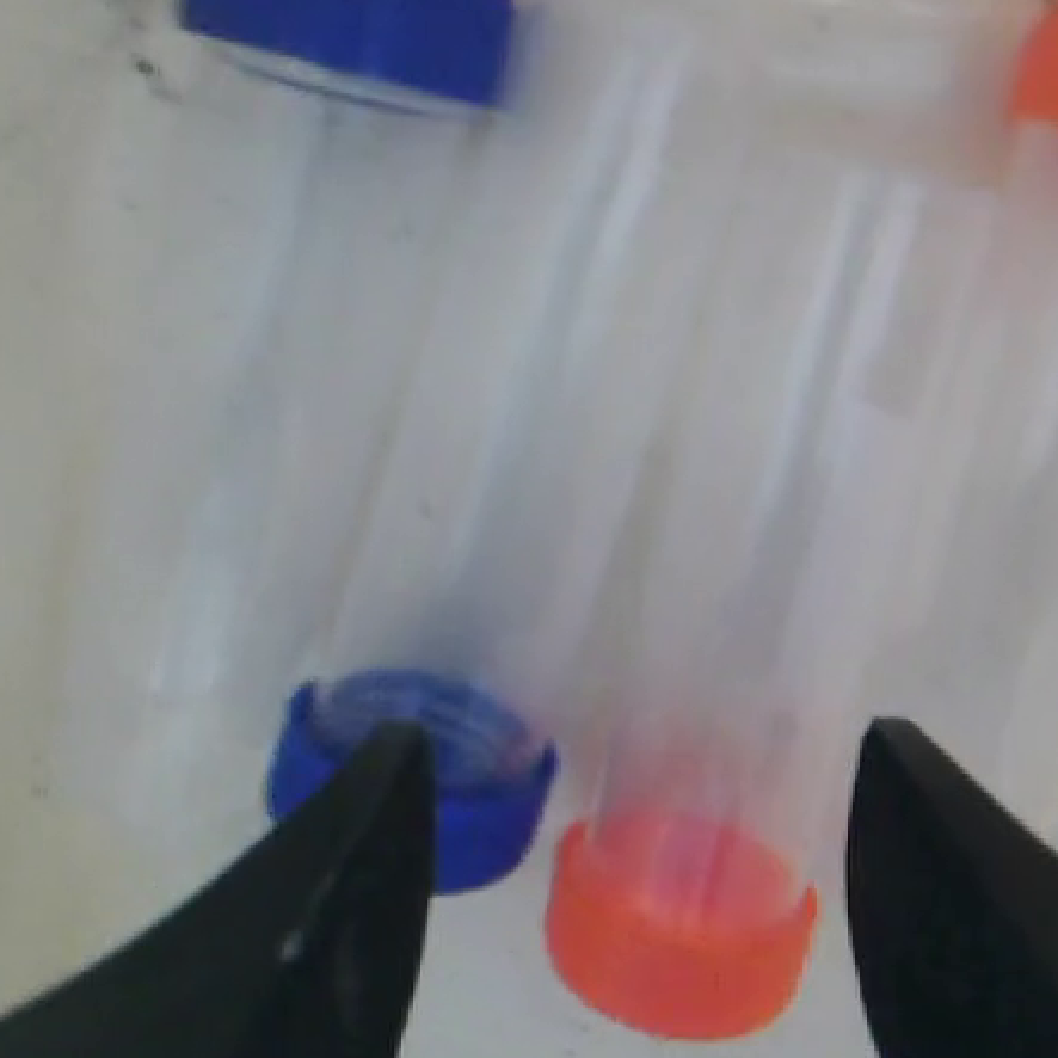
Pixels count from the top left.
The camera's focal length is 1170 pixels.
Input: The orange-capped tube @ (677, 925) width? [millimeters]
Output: In reality, the orange-capped tube @ (677, 925) is 34 millimeters wide.
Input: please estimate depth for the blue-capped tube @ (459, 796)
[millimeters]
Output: From the lens, the blue-capped tube @ (459, 796) is about 143 millimeters away.
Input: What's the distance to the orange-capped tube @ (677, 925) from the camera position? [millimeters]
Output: In this image, the depth of the orange-capped tube @ (677, 925) is roughly 148 millimeters.
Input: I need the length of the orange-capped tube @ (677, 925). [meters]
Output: From one end to the other, the orange-capped tube @ (677, 925) is roughly 0.112 meters.
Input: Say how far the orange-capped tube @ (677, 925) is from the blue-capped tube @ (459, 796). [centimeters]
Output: The real-world distance between the orange-capped tube @ (677, 925) and the blue-capped tube @ (459, 796) is approximately 3.2 centimeters.
